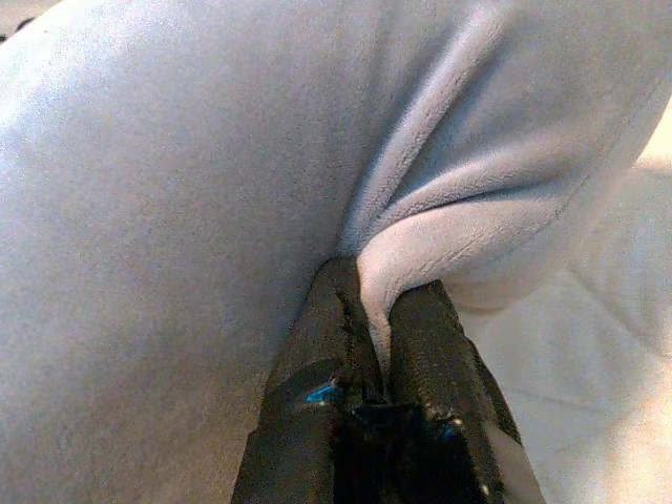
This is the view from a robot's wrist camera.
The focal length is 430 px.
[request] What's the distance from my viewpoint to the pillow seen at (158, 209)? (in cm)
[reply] 7.4 centimeters
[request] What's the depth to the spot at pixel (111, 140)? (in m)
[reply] 0.075 meters
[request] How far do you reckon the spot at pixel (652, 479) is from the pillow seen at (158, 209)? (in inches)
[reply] 9.7 inches
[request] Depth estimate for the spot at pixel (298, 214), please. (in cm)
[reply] 8.6 centimeters
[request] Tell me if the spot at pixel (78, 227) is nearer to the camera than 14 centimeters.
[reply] yes
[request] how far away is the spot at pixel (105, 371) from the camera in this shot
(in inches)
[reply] 2.7 inches
